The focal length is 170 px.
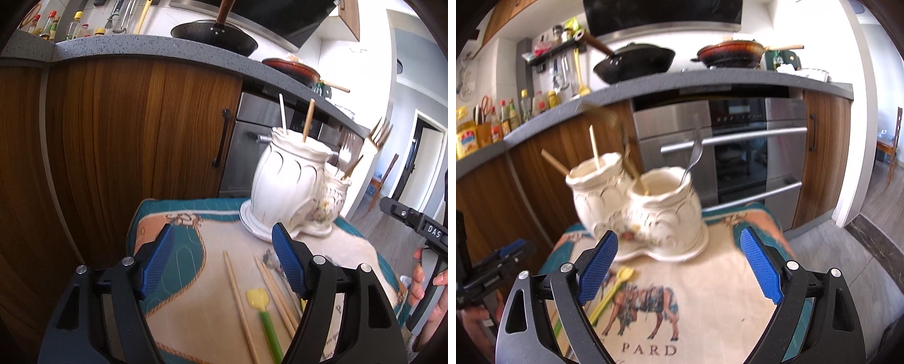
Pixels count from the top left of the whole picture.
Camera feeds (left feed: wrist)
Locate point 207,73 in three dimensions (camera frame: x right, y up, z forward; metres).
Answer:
(-0.031, 0.243, 0.323)

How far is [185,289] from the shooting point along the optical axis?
0.491 feet

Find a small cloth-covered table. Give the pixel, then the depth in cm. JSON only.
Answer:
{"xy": [207, 305], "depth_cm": 13.9}

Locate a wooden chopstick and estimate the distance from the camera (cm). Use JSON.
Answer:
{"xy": [307, 120], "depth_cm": 15.6}

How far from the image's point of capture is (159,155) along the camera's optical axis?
0.376m

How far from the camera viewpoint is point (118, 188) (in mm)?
365

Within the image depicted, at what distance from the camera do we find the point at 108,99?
261 mm

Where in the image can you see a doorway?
(420, 168)

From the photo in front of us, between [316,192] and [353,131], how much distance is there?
838 mm

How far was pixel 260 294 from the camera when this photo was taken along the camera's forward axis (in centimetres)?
16.0

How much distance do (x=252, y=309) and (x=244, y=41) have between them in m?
0.716

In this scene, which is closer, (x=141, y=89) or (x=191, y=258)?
(x=191, y=258)

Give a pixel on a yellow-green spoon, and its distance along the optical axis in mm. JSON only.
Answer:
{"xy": [263, 317], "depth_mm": 132}

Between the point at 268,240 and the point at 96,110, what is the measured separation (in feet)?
1.294

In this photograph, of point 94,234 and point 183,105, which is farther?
point 94,234

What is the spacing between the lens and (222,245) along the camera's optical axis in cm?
21.6

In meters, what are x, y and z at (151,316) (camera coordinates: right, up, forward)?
(-0.065, -0.120, 0.113)

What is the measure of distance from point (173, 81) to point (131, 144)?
16.4 cm

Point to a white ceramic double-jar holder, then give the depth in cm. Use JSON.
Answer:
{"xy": [291, 191], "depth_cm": 18.6}

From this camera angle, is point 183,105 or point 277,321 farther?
point 183,105

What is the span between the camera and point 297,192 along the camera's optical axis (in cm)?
18.5

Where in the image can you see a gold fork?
(375,140)

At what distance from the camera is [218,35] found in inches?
16.18
